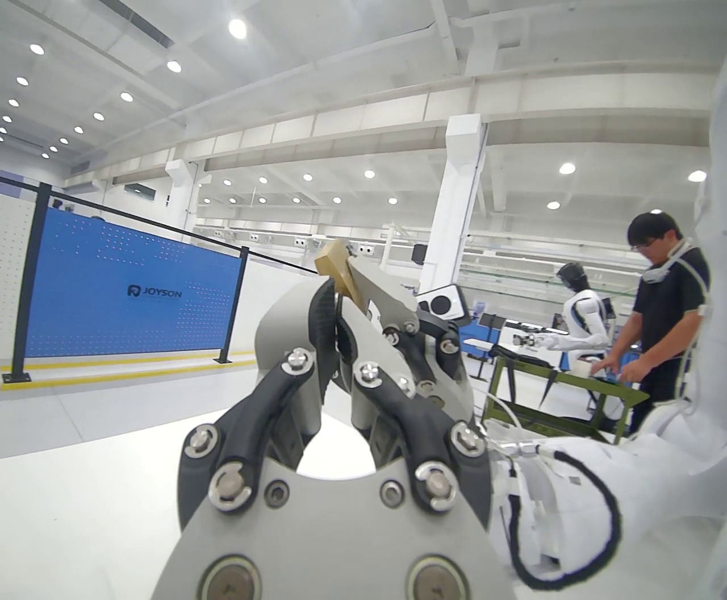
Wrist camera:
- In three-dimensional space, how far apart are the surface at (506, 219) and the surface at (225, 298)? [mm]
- 8305 mm
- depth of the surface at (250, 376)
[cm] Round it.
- 244 cm
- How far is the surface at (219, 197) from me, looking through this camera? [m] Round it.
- 9.55 m
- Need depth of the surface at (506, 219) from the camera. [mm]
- 7840 mm
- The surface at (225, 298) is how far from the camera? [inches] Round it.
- 99 in
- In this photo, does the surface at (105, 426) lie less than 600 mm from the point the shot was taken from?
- No
